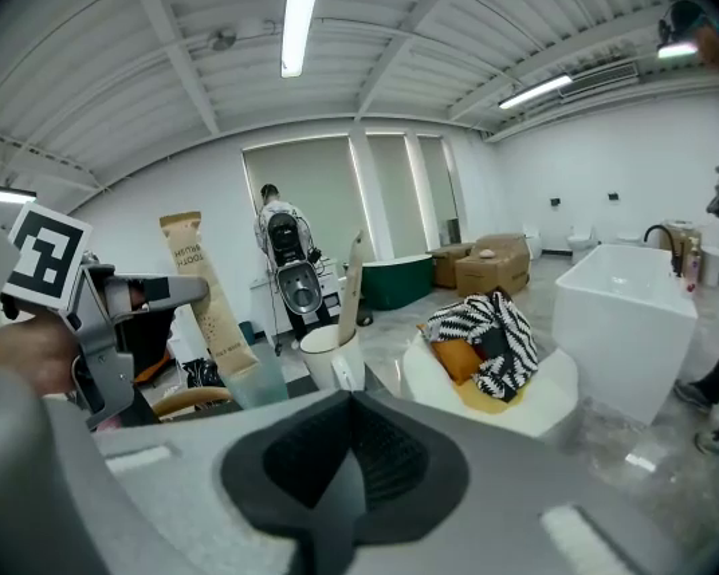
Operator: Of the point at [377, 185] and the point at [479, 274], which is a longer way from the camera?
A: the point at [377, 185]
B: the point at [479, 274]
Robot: A
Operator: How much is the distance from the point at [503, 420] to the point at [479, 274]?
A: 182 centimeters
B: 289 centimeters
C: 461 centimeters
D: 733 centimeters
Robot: A
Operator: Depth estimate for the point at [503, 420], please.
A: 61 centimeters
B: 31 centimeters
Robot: A
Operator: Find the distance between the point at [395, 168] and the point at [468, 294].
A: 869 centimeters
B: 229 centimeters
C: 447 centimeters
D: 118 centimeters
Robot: B
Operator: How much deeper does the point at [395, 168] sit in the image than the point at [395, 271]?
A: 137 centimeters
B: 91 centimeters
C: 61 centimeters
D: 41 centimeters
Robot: C
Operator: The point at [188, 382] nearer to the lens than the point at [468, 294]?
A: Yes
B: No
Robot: A
